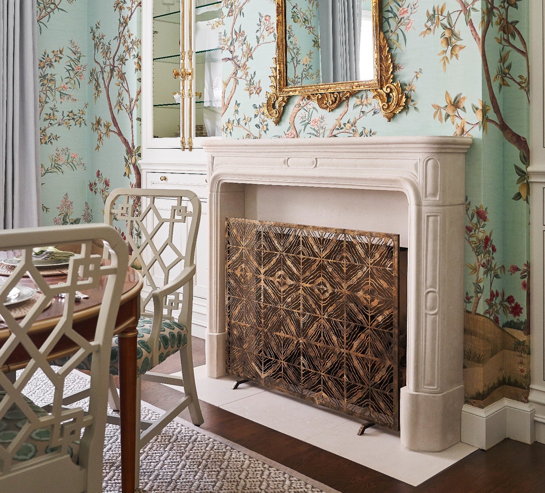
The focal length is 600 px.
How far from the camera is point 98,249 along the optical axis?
9.70 ft

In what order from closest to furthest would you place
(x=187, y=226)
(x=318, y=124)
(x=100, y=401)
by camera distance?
(x=100, y=401), (x=318, y=124), (x=187, y=226)

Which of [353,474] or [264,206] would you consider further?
[264,206]

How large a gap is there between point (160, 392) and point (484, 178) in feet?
5.72

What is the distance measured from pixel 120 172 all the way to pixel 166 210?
562 mm

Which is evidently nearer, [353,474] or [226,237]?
[353,474]

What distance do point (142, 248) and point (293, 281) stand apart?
711 millimetres

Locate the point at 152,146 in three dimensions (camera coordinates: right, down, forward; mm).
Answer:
(-800, -673, 4023)

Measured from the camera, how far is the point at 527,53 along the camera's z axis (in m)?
2.30

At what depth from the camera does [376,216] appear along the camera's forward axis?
8.59ft

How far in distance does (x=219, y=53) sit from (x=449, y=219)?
194 cm

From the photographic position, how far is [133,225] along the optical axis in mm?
4324

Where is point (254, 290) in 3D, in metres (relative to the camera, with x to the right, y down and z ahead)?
(-0.09, 0.21, 2.93)

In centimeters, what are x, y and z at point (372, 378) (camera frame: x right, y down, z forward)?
(41, 54, 246)

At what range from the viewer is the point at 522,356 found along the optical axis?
2391 millimetres

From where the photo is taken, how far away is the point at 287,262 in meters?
2.75

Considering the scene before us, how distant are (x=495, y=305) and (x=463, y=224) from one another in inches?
14.4

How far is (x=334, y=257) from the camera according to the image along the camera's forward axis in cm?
255

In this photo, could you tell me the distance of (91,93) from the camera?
449 centimetres

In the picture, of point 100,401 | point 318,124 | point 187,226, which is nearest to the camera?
point 100,401

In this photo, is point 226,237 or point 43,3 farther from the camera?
point 43,3

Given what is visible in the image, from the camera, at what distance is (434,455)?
88.8 inches

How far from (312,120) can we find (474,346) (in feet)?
4.00
